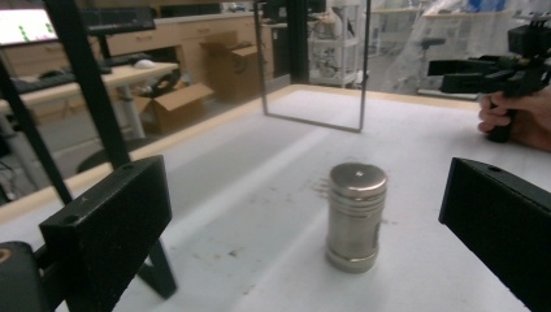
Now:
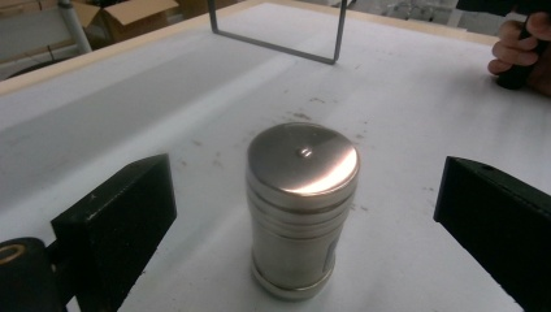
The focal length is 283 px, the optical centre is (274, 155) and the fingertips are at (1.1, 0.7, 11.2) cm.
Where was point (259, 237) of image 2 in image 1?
[335, 223]
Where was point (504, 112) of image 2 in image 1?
[494, 159]
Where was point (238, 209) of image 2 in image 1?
[310, 226]
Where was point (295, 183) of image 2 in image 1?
[355, 186]
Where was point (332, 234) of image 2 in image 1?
[376, 217]
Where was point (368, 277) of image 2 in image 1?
[401, 260]
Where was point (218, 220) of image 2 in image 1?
[298, 232]
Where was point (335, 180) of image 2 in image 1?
[375, 185]
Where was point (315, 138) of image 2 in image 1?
[362, 167]
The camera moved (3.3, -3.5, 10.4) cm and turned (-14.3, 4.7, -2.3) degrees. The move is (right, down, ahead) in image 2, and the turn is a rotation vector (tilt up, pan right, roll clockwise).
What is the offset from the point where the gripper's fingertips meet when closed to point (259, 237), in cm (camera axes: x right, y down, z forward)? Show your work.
In image 1: (335, 223)
Lens distortion: small
Without the rotation = (335, 223) rotated by (14.3, -4.7, 2.3) degrees = (308, 152)
Disparity in y = 152 - 237 = -85 px
Pixels from centre = 152 - 155 = -3 px
Depth = (focal length * move down - pixels from centre * move ahead) / disparity = (283 * (-3.5) - (-3) * 10.4) / (-85) = (-990.5 - (-31.2)) / (-85) = -959.3 / (-85) = 11.3 cm
Right of the camera = (x - centre x) * depth / focal length = (259 - 274) * 11.3 / 283 = -0.6 cm
Down from the camera = (y - centre y) * depth / focal length = (237 - 155) * 11.3 / 283 = 3.3 cm
From the fingertips = (right, down, depth) - fingertips = (-0.6, 3.3, 11.3) - (1.1, 0.7, 11.2) = (-1.7, 2.6, 0.1) cm
Between the fingers? no
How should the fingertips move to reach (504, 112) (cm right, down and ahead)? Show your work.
In image 1: (494, 159)
Lens distortion: small
Without the rotation = (494, 159) rotated by (14.3, -4.7, 2.3) degrees = (464, 97)
Disparity in x = 464 - 504 = -40 px
Pixels from centre = 464 - 274 = 190 px
Depth = (focal length * move right - pixels from centre * move ahead) / disparity = (283 * 3.3 - 190 * 10.4) / (-40) = (933.9 - 1976) / (-40) = -1042.1 / (-40) = 26.1 cm
Right of the camera ~ 21.5 cm
Down from the camera ~ -4.1 cm
From the fingertips = (right, down, depth) - fingertips = (21.5, -4.1, 26.1) - (1.1, 0.7, 11.2) = (20.4, -4.8, 14.9) cm
Between the fingers? no
